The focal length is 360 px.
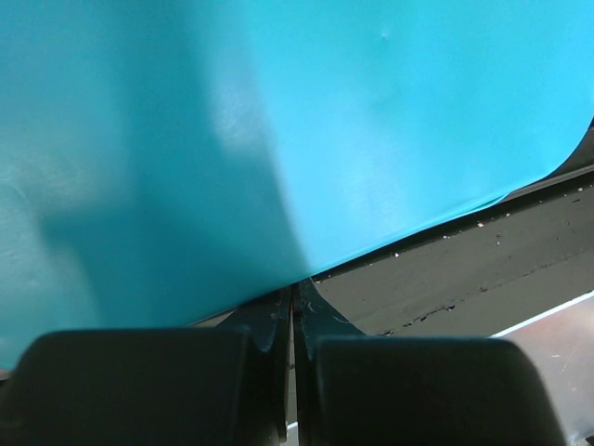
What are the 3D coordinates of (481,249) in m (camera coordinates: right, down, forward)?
(0.122, 0.015, 0.240)

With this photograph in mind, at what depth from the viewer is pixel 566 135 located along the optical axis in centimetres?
11.2

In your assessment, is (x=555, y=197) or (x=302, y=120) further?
(x=555, y=197)

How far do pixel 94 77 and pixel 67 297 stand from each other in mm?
49

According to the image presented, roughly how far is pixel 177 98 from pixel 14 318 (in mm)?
63

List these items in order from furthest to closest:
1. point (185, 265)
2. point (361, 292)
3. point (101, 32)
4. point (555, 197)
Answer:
point (555, 197)
point (361, 292)
point (185, 265)
point (101, 32)

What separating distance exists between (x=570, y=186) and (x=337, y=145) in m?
0.238

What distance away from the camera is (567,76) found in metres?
0.104

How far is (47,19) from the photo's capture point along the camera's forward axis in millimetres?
66

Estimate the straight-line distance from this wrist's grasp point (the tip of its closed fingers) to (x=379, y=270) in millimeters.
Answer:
84

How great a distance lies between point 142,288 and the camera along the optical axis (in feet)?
0.286

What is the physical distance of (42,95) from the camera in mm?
69

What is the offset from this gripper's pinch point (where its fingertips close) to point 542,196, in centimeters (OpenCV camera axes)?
(16.6, -3.9, 9.2)

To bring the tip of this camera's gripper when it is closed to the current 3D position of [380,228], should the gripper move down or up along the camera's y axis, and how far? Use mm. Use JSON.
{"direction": "up", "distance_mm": 19}

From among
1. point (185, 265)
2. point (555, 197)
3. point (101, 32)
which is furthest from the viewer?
point (555, 197)

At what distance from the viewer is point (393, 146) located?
0.096m

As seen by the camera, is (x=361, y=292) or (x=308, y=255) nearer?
(x=308, y=255)

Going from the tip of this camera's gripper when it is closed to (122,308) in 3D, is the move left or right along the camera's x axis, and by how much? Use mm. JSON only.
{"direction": "left", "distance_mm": 41}

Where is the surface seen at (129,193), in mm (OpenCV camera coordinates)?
(-37, -7, 79)

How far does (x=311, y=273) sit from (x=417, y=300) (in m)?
0.161

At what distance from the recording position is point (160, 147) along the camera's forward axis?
0.256ft

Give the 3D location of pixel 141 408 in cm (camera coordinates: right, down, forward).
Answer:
(-1.3, 1.5, 3.0)

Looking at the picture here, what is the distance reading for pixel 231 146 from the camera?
0.270ft

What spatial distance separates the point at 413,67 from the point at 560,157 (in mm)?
63

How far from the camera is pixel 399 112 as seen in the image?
0.093 m

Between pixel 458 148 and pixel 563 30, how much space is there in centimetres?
4.2

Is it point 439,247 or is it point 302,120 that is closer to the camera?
point 302,120
